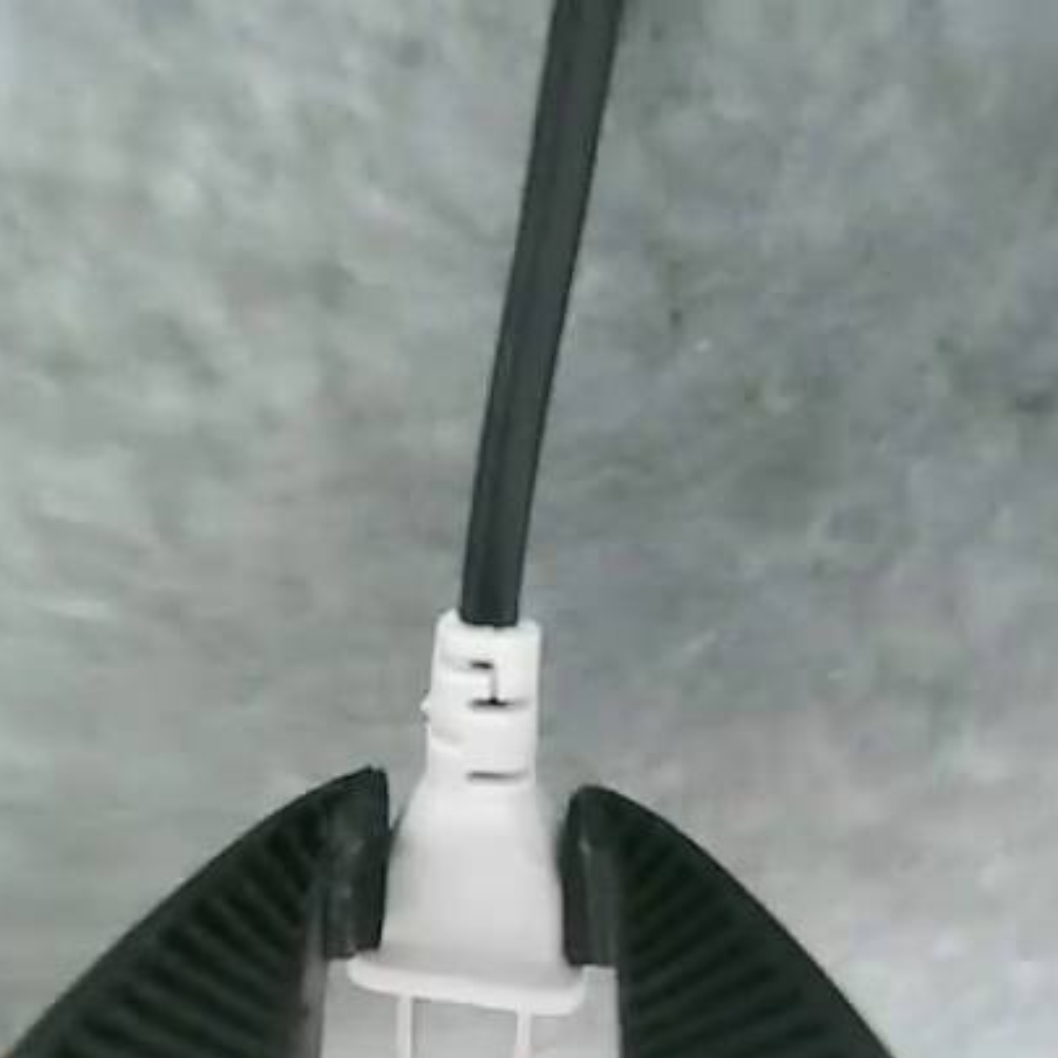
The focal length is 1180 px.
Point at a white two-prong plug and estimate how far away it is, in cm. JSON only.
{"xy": [471, 933], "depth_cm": 12.1}
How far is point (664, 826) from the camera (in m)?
0.121
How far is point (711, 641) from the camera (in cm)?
13.7
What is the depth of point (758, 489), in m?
0.124
